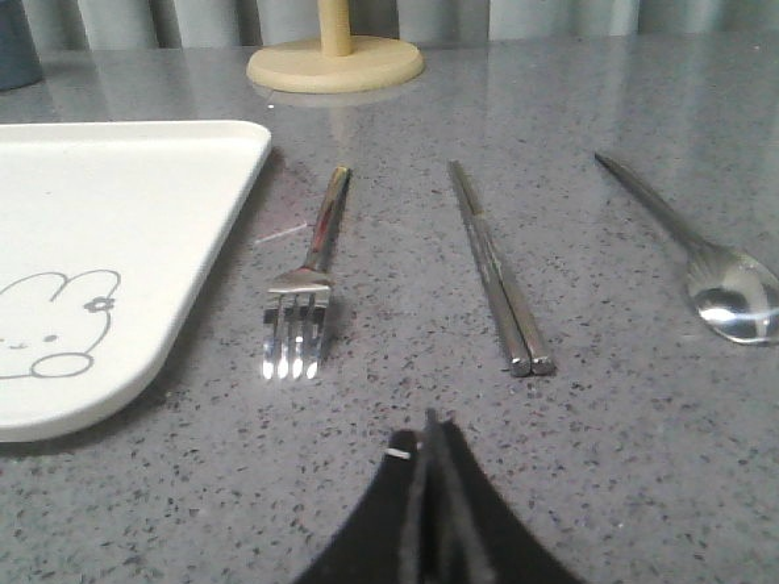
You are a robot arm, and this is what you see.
the silver fork at (305,282) along-axis offset from the gripper tips (centimeters): 13.7
distance from camera to the spoon at (717,270) (centimeters): 25.7
the spoon at (717,270) lateral side vs the fingertips: right
L/R of the silver fork at (305,282) w.r.t. gripper: left
